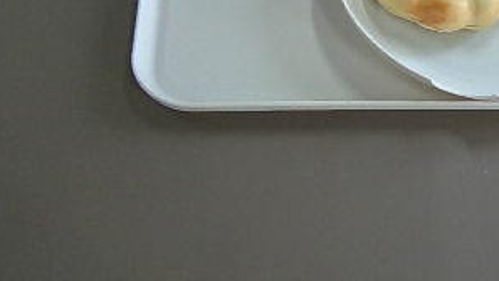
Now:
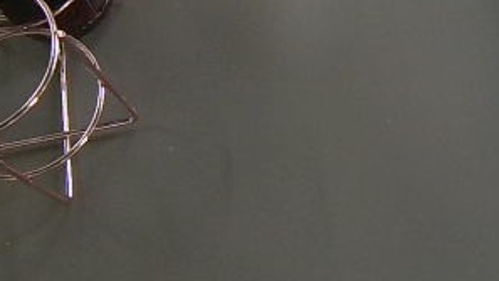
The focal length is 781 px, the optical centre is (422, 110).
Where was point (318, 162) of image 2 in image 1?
out of view
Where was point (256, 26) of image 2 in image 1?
out of view
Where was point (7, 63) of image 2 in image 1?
out of view
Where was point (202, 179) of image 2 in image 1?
out of view
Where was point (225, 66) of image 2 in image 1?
out of view
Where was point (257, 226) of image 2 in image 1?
out of view
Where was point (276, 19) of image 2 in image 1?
out of view
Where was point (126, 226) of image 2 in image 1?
out of view
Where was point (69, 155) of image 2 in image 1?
out of view
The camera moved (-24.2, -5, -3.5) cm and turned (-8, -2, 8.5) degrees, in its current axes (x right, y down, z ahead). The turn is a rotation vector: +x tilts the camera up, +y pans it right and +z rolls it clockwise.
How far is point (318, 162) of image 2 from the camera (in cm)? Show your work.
In image 1: out of view, so can't triangulate
Estimated depth ≈ 46.7 cm
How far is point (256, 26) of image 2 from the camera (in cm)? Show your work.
In image 1: out of view, so can't triangulate
Estimated depth ≈ 49.8 cm
